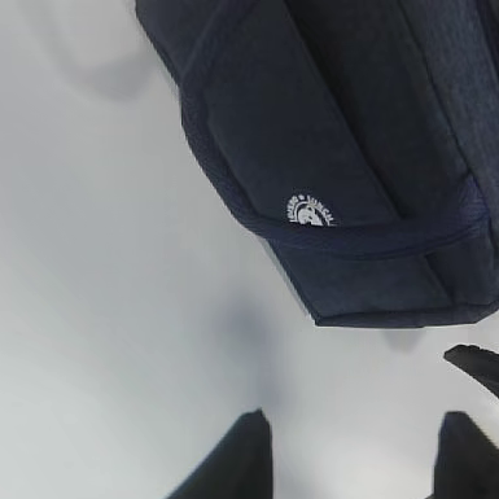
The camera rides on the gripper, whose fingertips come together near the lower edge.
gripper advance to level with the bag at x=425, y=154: 0.15 metres.
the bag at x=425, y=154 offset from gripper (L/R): Right by 0.03 metres.
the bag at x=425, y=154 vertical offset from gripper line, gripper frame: Up by 0.04 metres.
